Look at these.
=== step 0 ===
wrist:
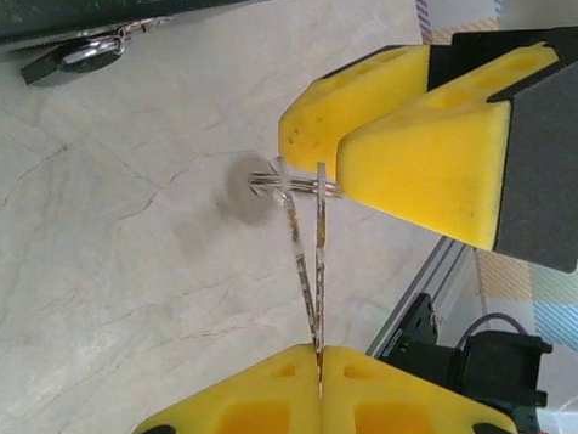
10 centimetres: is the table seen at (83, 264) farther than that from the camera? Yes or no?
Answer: Yes
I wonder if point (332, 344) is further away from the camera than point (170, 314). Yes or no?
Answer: Yes
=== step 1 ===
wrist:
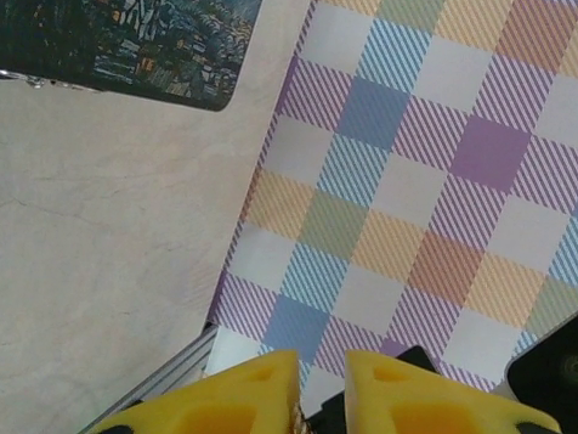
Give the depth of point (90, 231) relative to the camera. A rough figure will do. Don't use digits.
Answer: Thirty-six centimetres
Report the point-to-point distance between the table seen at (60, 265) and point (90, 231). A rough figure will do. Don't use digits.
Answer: Three centimetres
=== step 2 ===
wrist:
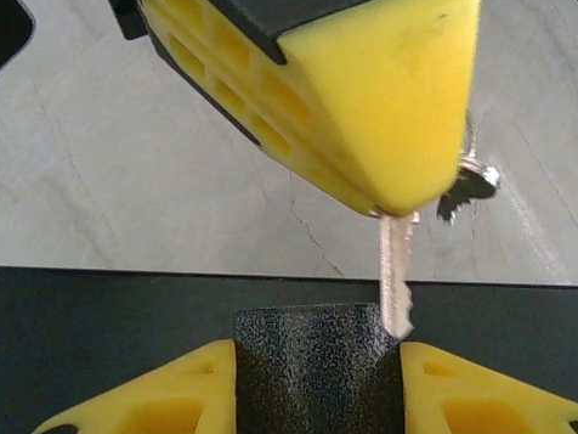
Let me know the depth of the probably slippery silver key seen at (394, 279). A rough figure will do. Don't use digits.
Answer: Eight centimetres
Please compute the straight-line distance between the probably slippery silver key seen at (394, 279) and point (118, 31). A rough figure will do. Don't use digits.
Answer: Thirty-five centimetres
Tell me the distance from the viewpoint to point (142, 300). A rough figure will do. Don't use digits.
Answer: Eleven centimetres
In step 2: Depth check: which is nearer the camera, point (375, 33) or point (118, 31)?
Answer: Point (375, 33)
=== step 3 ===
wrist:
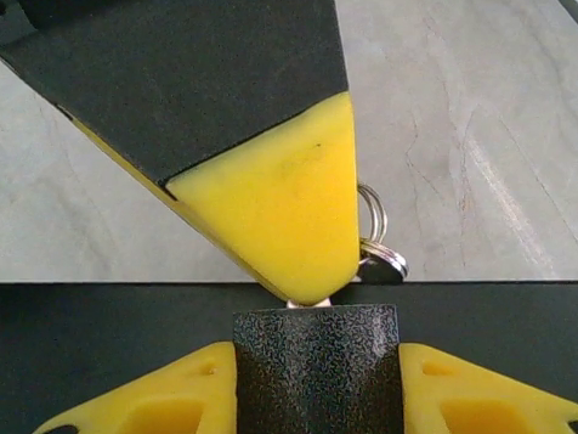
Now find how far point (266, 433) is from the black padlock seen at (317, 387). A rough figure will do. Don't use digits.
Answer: One centimetre
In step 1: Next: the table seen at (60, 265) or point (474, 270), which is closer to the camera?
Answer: The table seen at (60, 265)
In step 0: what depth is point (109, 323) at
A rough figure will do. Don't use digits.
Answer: Twenty-five centimetres
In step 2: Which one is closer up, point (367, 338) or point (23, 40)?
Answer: Point (367, 338)
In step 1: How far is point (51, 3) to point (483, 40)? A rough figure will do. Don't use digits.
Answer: Sixty-three centimetres
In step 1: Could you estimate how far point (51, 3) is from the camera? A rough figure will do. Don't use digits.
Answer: Fifteen centimetres
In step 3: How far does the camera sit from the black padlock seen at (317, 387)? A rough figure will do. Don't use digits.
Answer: Eight centimetres
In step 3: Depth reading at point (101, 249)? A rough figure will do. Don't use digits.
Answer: Thirty-one centimetres
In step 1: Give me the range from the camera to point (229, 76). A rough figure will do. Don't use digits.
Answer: Twenty-eight centimetres
